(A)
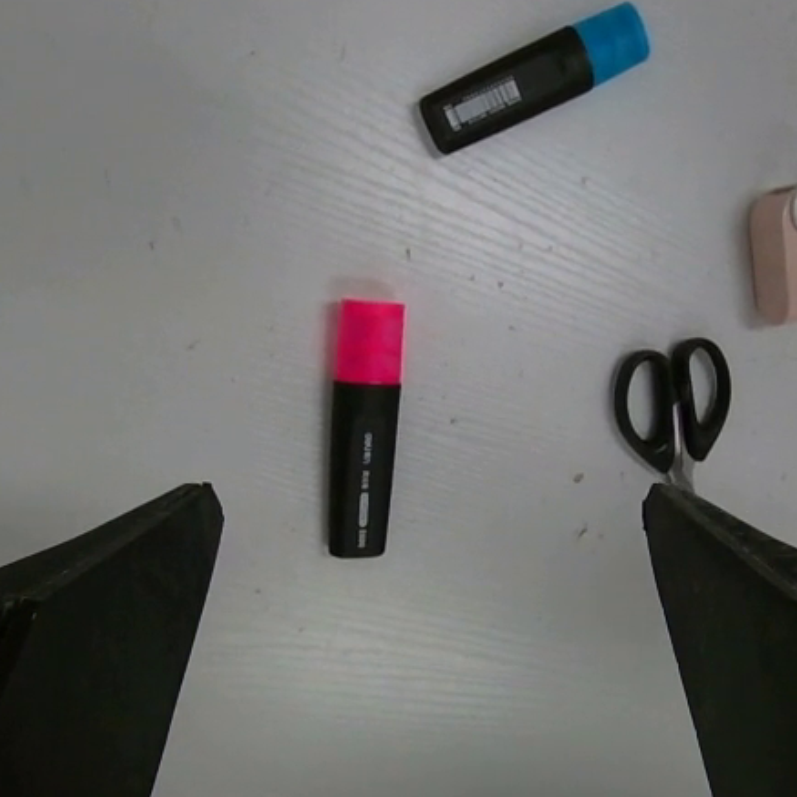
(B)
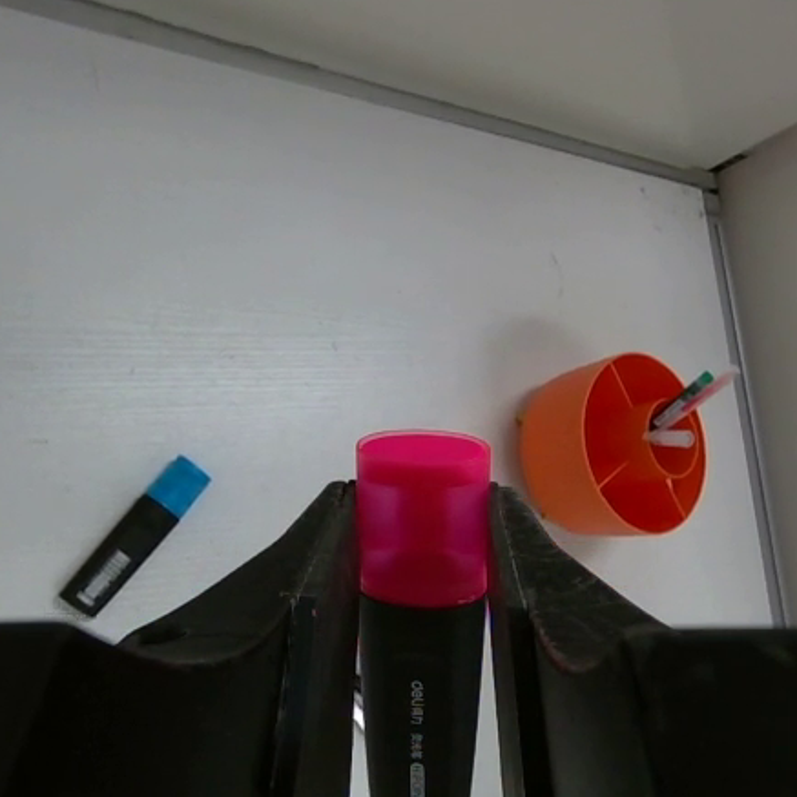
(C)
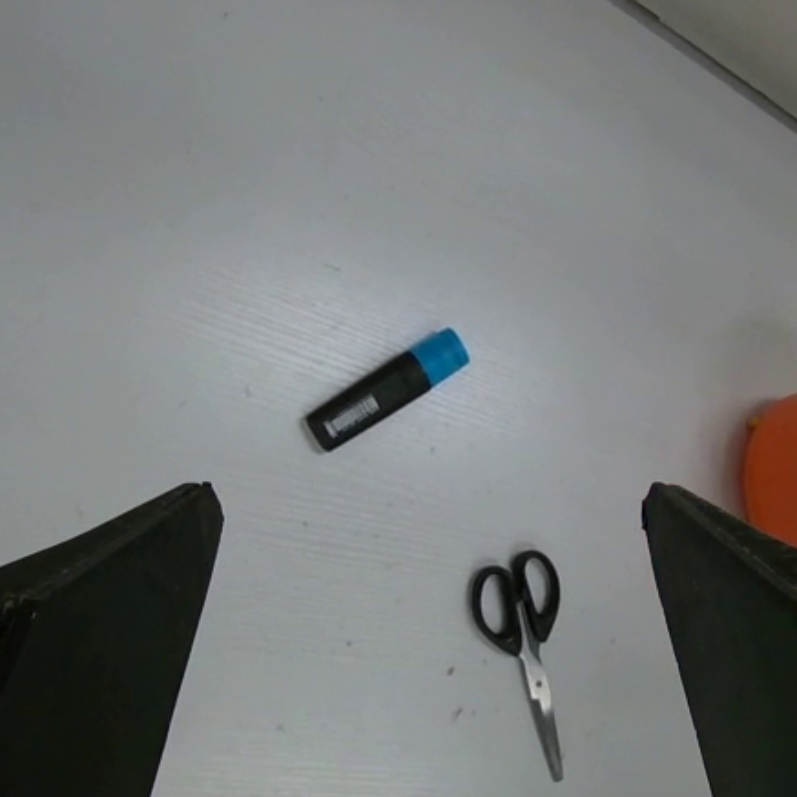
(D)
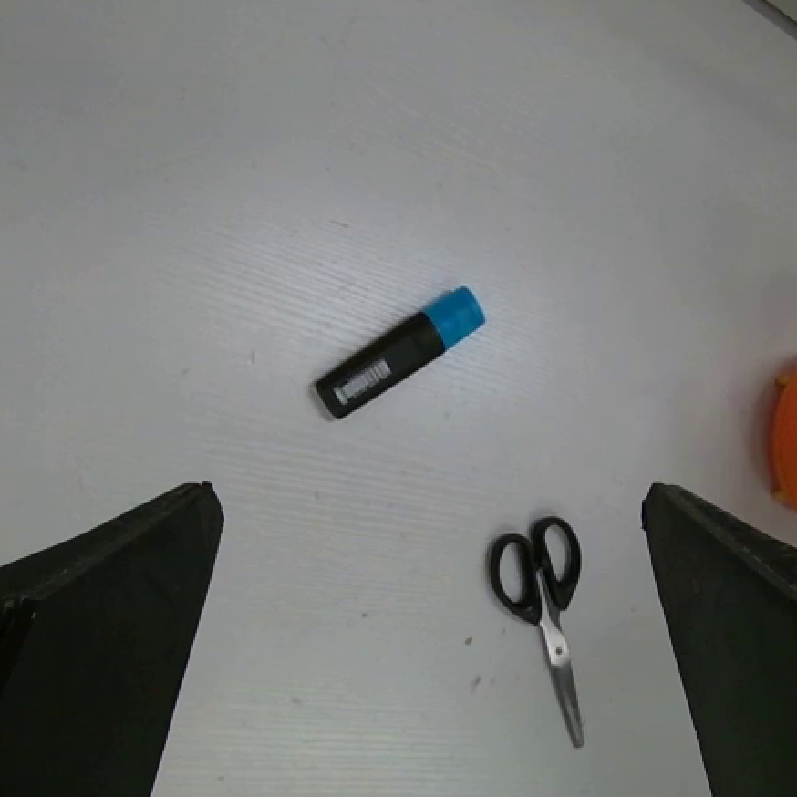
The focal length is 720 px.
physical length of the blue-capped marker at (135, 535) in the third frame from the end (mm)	103
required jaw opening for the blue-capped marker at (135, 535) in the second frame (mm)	26
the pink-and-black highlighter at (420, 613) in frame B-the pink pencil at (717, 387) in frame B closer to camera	pink-and-black highlighter
